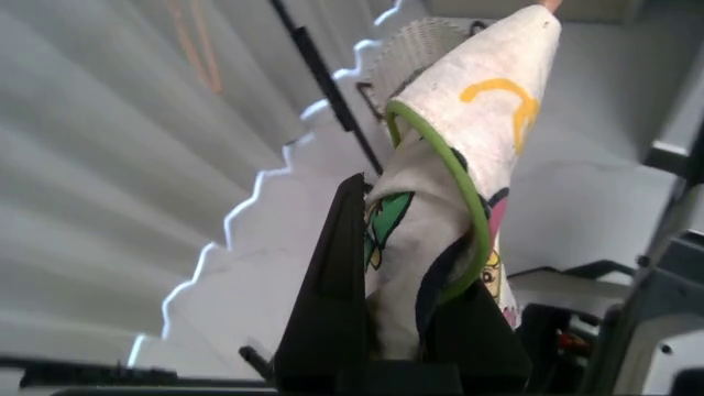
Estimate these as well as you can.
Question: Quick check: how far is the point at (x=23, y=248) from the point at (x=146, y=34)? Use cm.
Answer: ~67.9 cm

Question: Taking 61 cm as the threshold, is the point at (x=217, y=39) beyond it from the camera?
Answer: yes

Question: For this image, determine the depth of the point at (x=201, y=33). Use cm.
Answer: ~109.7 cm

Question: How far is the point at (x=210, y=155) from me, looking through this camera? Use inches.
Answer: ~51.3 in

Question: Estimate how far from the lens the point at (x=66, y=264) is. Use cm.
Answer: ~107.2 cm

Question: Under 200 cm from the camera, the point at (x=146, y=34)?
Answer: yes

